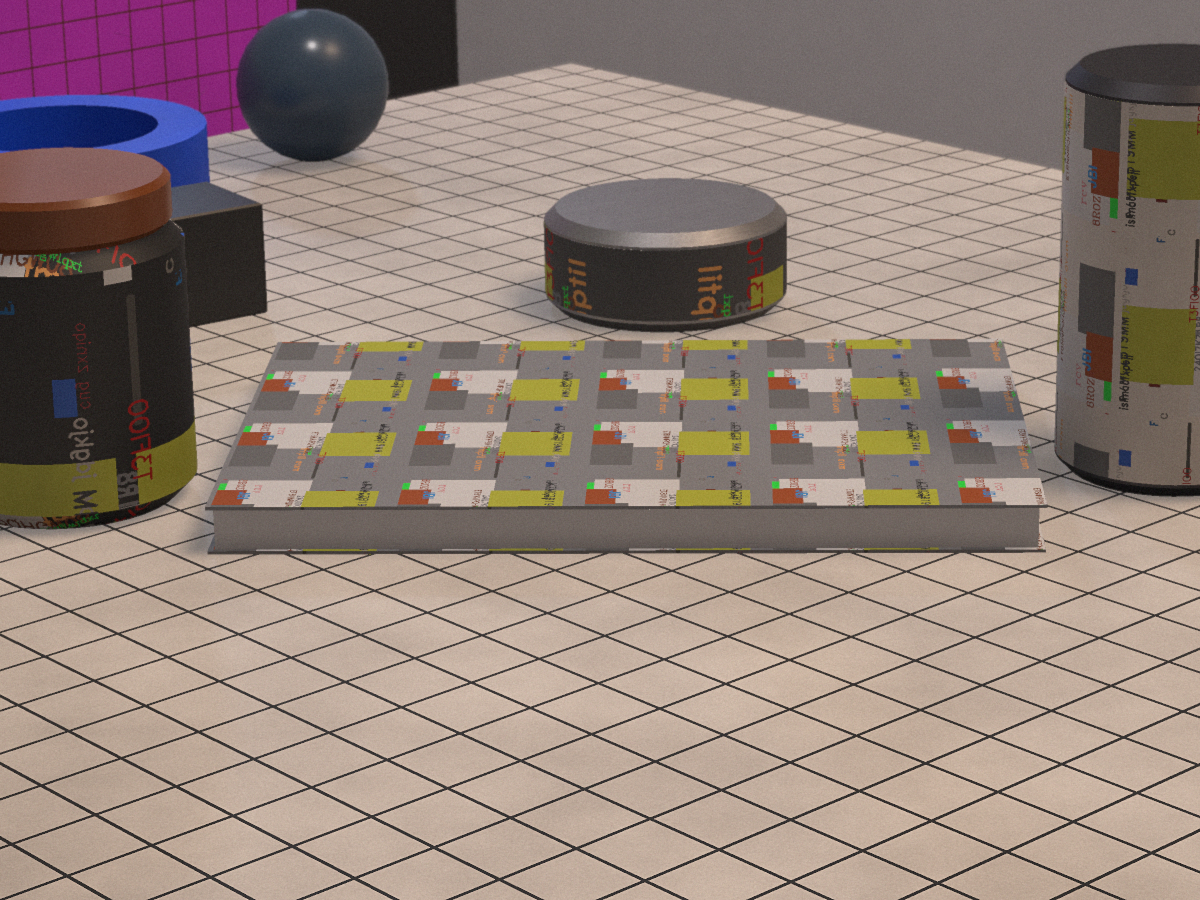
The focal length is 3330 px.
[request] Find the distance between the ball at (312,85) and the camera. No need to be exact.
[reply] 134 cm
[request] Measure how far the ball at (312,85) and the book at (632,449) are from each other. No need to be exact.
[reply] 41 cm
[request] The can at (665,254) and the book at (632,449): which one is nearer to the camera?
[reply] the book
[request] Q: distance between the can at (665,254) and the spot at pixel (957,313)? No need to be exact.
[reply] 11 cm
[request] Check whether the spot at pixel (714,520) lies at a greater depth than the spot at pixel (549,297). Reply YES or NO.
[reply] NO
